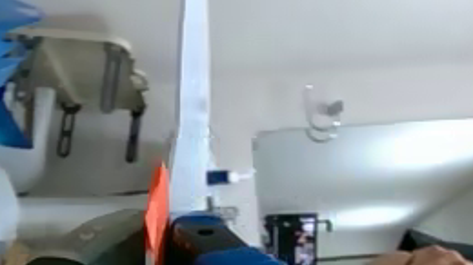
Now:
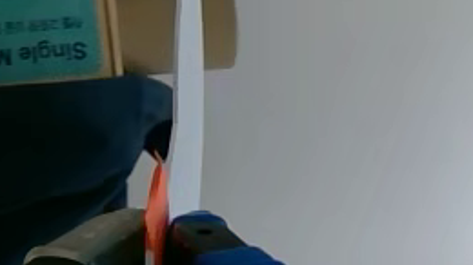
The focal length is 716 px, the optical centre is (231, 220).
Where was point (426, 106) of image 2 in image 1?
out of view
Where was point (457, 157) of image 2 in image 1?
out of view
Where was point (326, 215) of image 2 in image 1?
out of view
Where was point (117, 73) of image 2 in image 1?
out of view
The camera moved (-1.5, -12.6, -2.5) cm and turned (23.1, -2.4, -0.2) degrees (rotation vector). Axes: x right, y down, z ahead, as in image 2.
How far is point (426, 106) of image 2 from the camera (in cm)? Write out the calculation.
Same point in image 1: out of view, so can't triangulate
Depth by eye ≈ 132.8 cm
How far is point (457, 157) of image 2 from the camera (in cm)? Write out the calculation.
Same point in image 1: out of view, so can't triangulate
Depth by eye ≈ 145.3 cm
